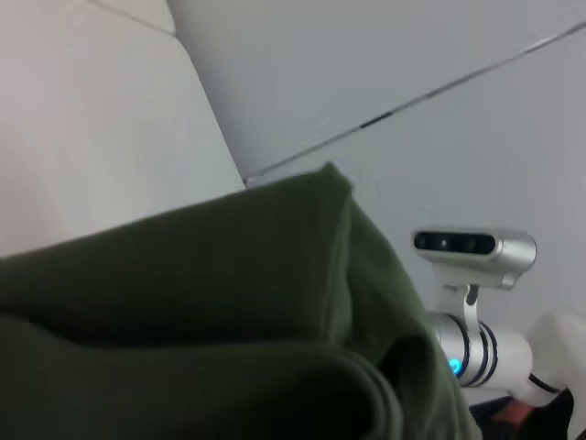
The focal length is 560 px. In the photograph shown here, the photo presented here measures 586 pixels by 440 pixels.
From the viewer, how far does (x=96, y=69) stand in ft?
1.629

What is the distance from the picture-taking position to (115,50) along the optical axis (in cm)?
54.0

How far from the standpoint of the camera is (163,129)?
0.565m

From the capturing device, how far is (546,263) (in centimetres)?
65.7

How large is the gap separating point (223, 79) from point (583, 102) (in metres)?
0.426

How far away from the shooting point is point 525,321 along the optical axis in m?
0.676

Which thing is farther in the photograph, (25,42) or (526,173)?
(526,173)

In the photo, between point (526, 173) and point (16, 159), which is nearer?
point (16, 159)

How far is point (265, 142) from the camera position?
725 mm

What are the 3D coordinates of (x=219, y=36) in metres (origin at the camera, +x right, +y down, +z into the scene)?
(-0.087, -0.241, 0.722)

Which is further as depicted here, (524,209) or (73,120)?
(524,209)

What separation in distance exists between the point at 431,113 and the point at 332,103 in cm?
12.0

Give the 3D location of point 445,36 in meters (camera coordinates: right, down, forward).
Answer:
(0.182, -0.216, 0.647)

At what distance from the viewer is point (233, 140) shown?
2.405 feet

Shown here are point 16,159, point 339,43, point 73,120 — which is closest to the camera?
point 16,159

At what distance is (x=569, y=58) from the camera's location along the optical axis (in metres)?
0.616

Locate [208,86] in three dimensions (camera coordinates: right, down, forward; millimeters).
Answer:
(-103, -179, 731)

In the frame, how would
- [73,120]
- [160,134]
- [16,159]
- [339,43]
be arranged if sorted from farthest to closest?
[339,43], [160,134], [73,120], [16,159]

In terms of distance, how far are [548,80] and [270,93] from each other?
12.72 inches

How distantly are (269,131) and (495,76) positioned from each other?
27.6 cm

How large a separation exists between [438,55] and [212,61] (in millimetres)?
282

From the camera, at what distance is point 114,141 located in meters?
0.478

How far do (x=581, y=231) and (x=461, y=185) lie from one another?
141mm
